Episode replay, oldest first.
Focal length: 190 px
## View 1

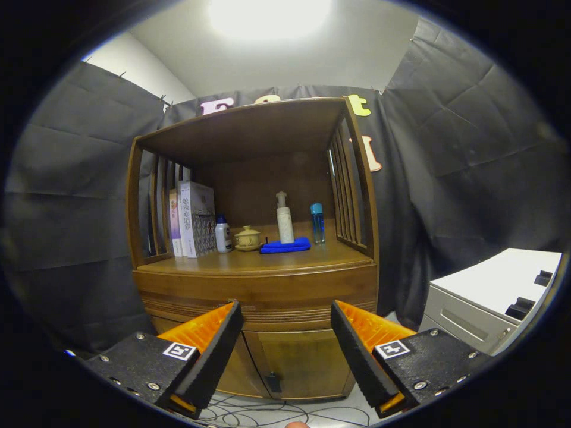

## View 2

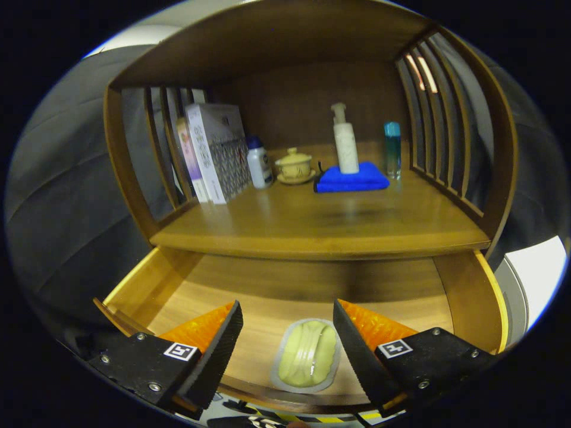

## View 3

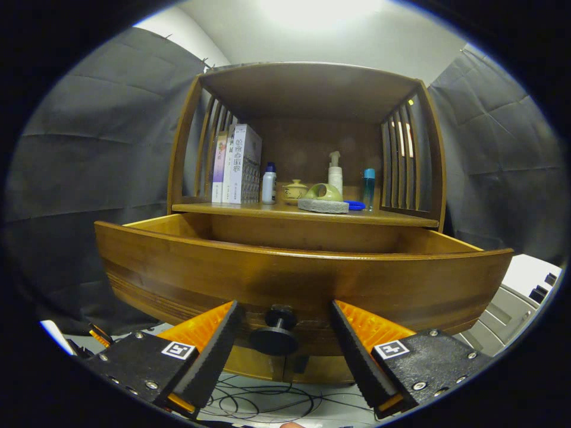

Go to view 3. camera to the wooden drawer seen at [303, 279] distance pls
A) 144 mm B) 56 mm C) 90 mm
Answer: A) 144 mm
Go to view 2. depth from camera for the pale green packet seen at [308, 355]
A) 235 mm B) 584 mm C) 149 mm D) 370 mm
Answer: C) 149 mm
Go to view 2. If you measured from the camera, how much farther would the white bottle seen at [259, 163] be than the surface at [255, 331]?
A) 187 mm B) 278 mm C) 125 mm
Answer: A) 187 mm
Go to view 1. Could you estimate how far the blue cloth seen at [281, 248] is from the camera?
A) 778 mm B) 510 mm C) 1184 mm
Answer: B) 510 mm
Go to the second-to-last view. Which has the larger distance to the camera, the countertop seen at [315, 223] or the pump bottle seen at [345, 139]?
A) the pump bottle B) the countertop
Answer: A) the pump bottle
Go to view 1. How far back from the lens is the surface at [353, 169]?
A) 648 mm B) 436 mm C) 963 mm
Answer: B) 436 mm
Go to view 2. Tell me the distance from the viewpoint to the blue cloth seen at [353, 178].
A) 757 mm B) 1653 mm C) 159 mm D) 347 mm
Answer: D) 347 mm
